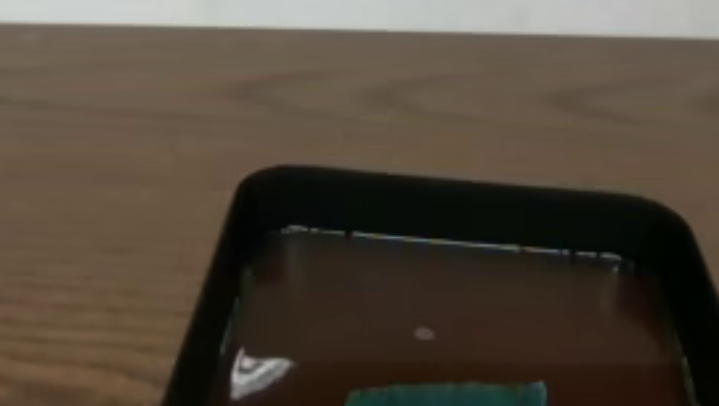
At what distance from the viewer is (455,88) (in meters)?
0.537

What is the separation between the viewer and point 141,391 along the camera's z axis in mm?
322

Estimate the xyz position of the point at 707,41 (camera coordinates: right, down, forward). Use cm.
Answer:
(24.5, -11.5, 61.7)

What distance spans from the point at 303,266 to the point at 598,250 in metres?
0.129

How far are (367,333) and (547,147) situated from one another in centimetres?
19.1

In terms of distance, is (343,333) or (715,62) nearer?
(343,333)

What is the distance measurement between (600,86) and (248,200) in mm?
274

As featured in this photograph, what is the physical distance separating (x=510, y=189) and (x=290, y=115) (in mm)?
169

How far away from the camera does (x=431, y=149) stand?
47.5 cm

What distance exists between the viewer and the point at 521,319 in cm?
35.5

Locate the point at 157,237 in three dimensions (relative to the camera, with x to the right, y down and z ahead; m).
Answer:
(-0.094, 0.016, 0.400)

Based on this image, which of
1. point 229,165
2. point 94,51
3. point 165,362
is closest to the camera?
point 165,362

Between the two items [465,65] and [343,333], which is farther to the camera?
[465,65]

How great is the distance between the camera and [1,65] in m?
0.538

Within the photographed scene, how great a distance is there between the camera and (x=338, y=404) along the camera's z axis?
31.2 cm

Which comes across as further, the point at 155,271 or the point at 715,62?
the point at 715,62

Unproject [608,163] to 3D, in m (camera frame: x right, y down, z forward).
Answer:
(0.134, -0.022, 0.473)

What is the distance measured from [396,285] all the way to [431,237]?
0.108ft

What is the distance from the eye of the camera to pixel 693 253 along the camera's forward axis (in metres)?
0.346

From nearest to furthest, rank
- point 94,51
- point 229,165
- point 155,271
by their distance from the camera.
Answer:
point 155,271 → point 229,165 → point 94,51

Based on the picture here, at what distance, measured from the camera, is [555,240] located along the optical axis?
38.3 centimetres

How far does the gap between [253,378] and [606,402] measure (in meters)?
0.129

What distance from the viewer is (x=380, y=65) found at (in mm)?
561
